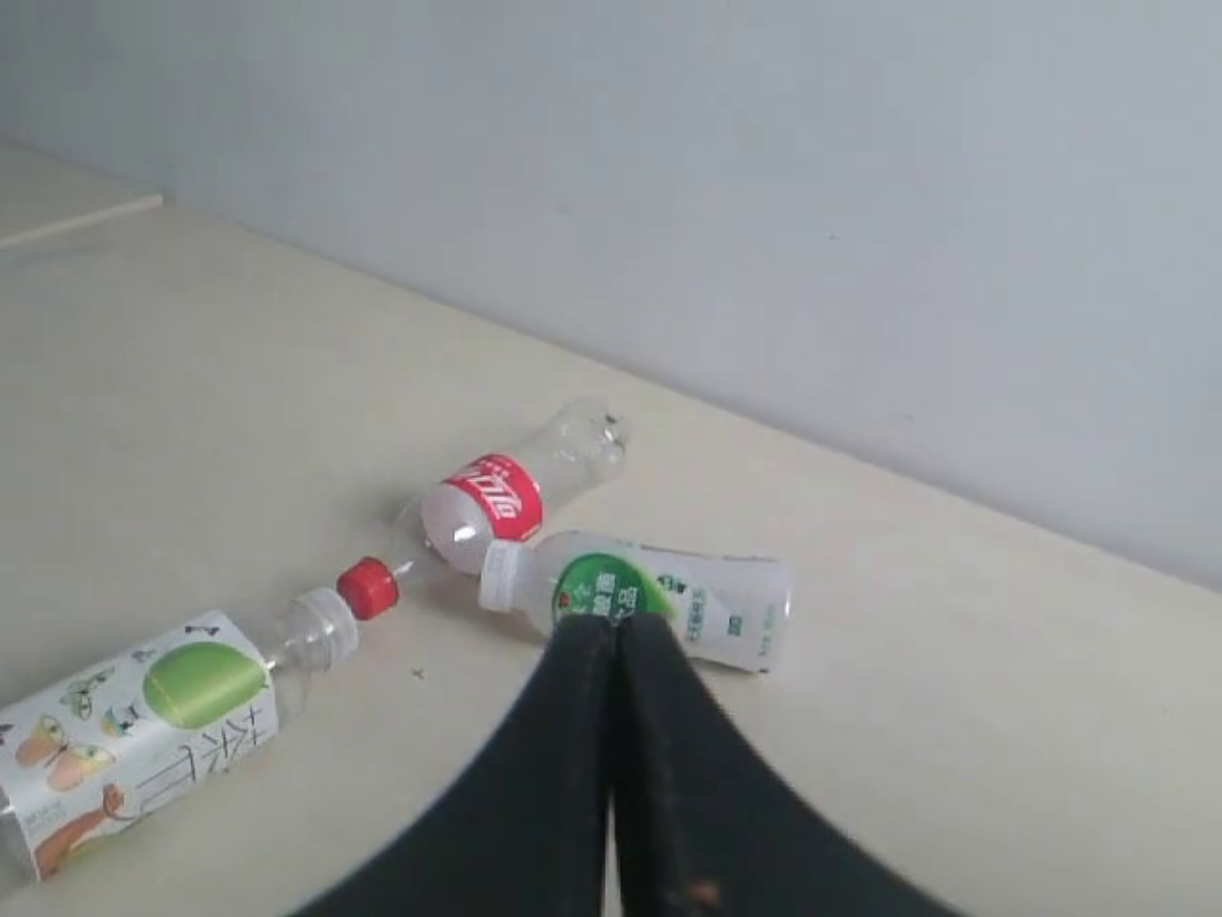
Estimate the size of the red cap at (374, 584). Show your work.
Actual span ≈ 2.7 cm
Endpoints: (348, 602), (391, 574)
Span in the image = √((391 − 348)² + (602 − 574)²) = 51 px
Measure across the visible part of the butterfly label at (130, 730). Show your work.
Actual span ≈ 6.9 cm
Endpoints: (99, 663), (165, 803)
Span in the image = √((165 − 99)² + (803 − 663)²) = 155 px
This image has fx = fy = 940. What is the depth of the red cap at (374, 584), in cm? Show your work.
Distance from the camera = focal length × actual span ÷ span in the image = 940 × 2.7 ÷ 51 = 49.8 cm
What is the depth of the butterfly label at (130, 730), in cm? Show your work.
Distance from the camera = focal length × actual span ÷ span in the image = 940 × 6.9 ÷ 155 = 41.8 cm
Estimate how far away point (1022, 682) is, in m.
0.55
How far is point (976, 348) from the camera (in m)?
0.65
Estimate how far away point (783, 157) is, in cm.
64.6
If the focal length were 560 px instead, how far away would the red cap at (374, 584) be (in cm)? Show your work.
Distance from the camera = focal length × actual span ÷ span in the image = 560 × 2.7 ÷ 51 = 29.6 cm
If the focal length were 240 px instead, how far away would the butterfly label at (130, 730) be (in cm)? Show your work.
Distance from the camera = focal length × actual span ÷ span in the image = 240 × 6.9 ÷ 155 = 10.7 cm
